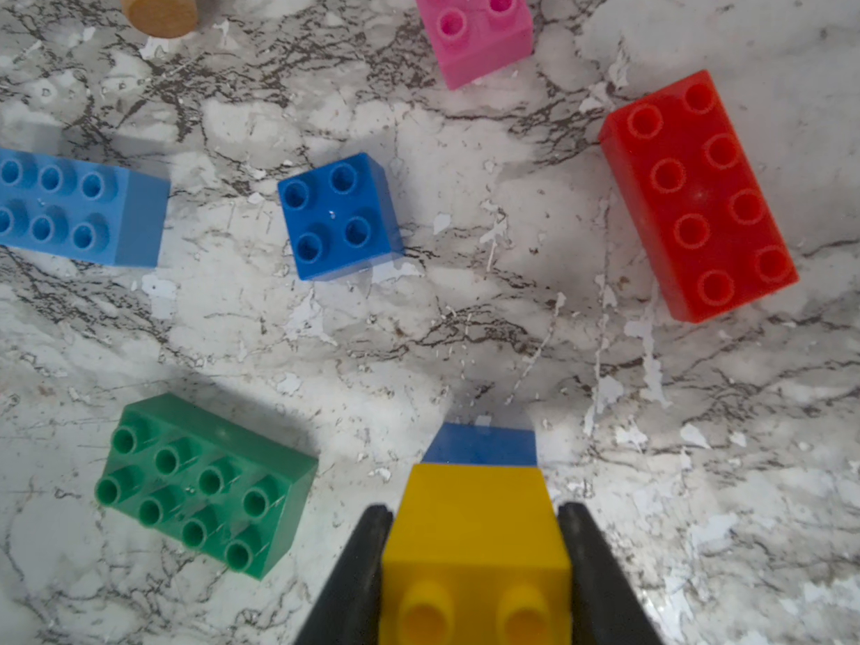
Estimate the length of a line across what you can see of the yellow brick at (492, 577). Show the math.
Actual size ≈ 3.0 cm
Opposite edges: (383, 576), (570, 579)
Size in pixels = √((570 − 383)² + (579 − 576)²) = 187 px
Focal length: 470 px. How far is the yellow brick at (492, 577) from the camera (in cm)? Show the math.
Distance from the camera = focal length × actual size ÷ size in pixels = 470 × 3.0 ÷ 187 = 7.5 cm
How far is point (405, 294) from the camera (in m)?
0.165
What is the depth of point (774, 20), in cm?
15.4
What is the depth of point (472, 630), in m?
0.074
